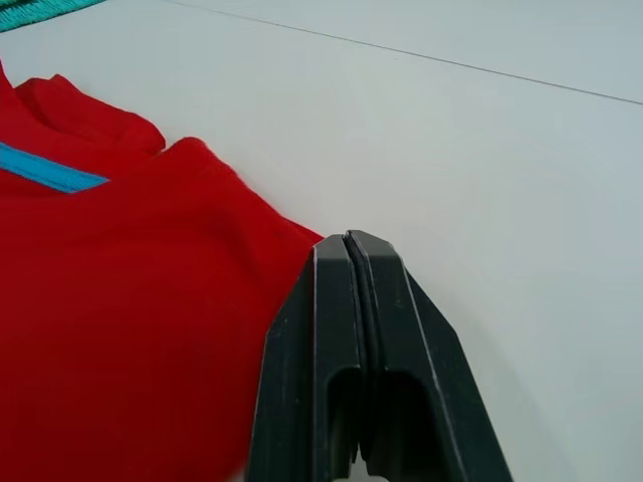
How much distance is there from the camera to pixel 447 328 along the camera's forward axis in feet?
0.204

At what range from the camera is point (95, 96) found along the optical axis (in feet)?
0.690

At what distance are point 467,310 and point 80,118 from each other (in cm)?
17.9

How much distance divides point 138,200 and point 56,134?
0.068 m

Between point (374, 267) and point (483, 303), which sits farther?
point (483, 303)

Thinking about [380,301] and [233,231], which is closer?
[380,301]

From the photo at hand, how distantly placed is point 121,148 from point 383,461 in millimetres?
149

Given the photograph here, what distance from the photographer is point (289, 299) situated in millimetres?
68

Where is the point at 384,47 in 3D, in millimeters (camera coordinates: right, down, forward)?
(37, -111, 230)

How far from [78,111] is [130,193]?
3.17 inches

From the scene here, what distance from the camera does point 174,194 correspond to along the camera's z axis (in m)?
0.128

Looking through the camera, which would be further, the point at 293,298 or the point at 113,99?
the point at 113,99

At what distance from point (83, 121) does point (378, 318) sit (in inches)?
6.86

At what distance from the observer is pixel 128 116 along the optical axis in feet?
0.588

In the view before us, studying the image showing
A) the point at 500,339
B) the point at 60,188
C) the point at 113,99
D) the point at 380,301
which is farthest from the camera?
the point at 113,99

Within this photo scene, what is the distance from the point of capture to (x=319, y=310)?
2.47 inches

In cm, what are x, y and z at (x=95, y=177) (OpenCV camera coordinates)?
(-8.1, -2.2, 14.0)

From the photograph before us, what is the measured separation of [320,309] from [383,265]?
15mm

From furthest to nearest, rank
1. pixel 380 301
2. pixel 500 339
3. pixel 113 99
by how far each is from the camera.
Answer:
pixel 113 99, pixel 500 339, pixel 380 301

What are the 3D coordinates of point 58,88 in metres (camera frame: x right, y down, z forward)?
(-0.126, -0.071, 0.187)

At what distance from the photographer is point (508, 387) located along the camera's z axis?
93 mm

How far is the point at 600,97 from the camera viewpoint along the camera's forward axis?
18.9 cm

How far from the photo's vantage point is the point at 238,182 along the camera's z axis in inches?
5.13
